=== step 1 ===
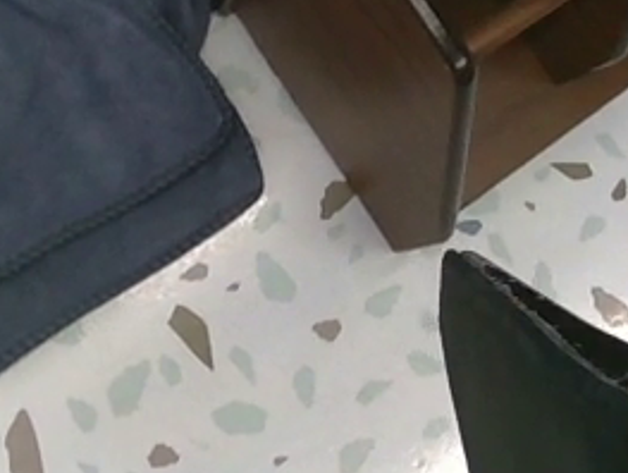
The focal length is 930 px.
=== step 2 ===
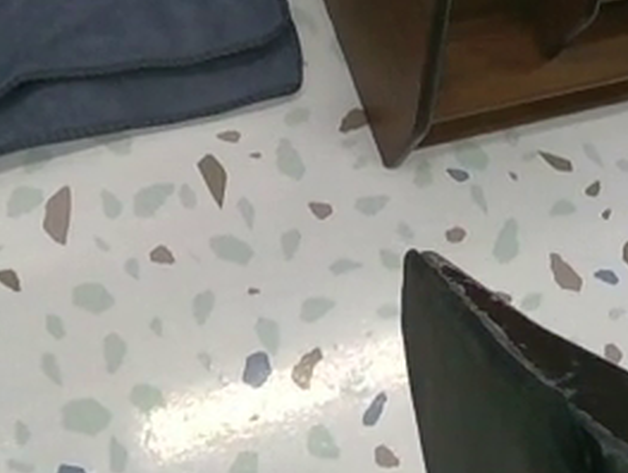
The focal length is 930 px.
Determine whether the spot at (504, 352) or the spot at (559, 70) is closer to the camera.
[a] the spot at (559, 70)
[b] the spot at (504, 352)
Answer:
[b] the spot at (504, 352)
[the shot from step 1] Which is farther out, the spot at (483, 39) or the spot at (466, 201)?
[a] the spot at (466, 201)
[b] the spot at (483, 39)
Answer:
[a] the spot at (466, 201)
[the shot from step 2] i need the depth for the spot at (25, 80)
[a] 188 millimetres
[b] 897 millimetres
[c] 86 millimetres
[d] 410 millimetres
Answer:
[d] 410 millimetres
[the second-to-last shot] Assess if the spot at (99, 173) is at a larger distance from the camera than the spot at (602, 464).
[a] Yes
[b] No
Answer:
[a] Yes
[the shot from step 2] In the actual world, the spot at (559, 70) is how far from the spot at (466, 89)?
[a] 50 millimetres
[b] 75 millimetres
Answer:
[a] 50 millimetres
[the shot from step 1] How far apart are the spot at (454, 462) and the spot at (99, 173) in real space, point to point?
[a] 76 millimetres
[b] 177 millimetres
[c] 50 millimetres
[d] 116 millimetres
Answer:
[b] 177 millimetres
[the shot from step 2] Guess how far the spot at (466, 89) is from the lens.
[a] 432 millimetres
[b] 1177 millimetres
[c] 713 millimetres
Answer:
[a] 432 millimetres
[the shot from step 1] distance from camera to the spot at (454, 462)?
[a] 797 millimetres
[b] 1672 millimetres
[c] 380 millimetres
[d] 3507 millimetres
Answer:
[c] 380 millimetres
